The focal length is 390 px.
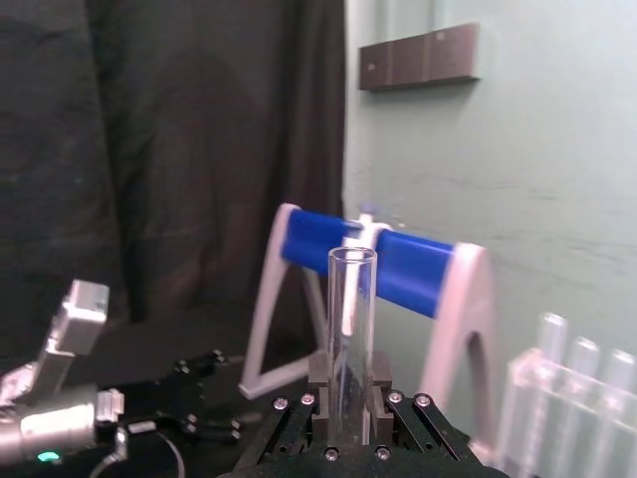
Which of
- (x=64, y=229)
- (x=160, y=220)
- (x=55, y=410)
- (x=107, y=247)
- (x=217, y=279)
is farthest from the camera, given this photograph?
(x=217, y=279)

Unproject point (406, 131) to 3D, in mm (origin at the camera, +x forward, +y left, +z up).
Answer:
(844, -191, 232)

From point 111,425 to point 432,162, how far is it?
70.5cm

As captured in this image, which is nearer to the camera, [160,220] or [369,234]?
[369,234]

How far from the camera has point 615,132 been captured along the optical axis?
22.51 inches

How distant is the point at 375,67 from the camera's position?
0.820 metres

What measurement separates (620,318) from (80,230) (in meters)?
0.899

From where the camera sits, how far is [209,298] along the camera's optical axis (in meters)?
0.887

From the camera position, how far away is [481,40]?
26.55 inches

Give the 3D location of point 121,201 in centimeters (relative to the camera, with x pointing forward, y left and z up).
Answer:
(71.4, 35.9, 7.0)

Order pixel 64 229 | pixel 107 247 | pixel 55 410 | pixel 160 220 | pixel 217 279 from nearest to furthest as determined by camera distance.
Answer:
1. pixel 55 410
2. pixel 64 229
3. pixel 107 247
4. pixel 160 220
5. pixel 217 279

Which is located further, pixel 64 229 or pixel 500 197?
pixel 500 197

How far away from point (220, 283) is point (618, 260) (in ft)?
2.452

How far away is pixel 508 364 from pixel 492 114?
0.484 meters

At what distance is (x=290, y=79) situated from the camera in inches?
33.24

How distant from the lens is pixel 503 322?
761mm

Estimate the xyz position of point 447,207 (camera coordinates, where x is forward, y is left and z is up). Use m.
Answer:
(0.801, -0.265, 0.066)

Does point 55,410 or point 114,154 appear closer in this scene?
point 55,410

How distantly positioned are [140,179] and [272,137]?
28.9 cm

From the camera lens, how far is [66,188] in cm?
64.1

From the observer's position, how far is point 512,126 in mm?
680

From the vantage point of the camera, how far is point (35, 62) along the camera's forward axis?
0.575 m

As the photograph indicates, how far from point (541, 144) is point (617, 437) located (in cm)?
49.8
